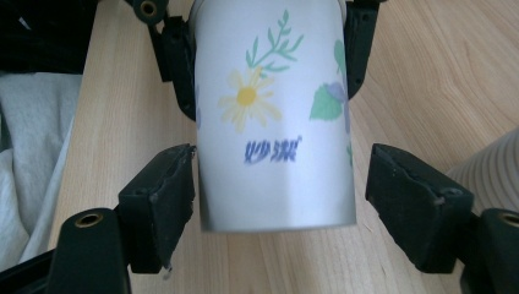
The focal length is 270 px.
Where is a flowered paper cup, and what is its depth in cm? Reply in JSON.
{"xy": [276, 115], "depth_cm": 8.5}
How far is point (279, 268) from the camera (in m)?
0.16
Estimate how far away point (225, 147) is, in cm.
8.9
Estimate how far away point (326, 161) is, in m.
0.09
